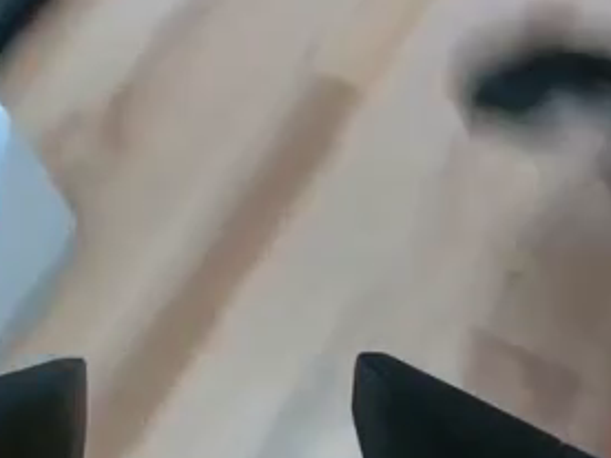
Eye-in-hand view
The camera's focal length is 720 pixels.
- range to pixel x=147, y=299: 32.6 centimeters.
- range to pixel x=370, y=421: 10.0 centimeters.
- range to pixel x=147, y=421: 29.7 centimeters.
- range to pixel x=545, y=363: 27.9 centimeters.
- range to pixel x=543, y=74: 26.0 centimeters.
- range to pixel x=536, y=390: 27.5 centimeters.
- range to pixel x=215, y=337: 31.0 centimeters.
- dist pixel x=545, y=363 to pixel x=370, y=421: 19.6 centimeters.
